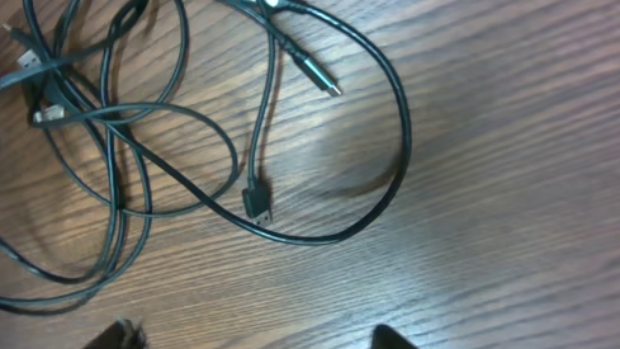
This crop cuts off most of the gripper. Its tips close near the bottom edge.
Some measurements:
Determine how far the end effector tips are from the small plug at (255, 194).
162 mm

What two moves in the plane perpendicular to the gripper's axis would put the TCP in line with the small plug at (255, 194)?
5 mm to the left; 35 mm down

